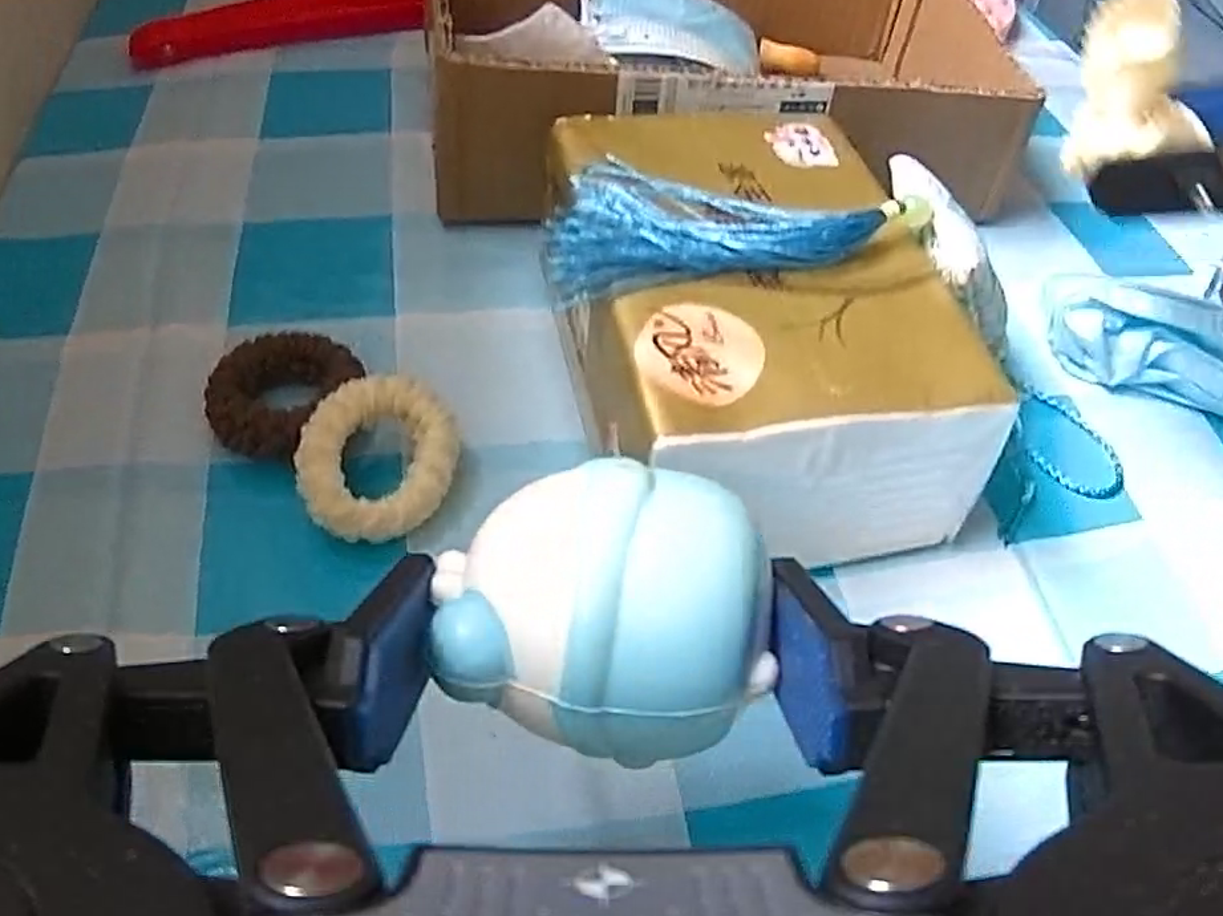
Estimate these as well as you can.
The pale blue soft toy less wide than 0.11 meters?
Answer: yes
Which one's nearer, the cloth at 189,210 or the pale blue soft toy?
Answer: the pale blue soft toy
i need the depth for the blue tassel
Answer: 0.245 meters
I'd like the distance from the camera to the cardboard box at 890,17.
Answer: 0.447 meters
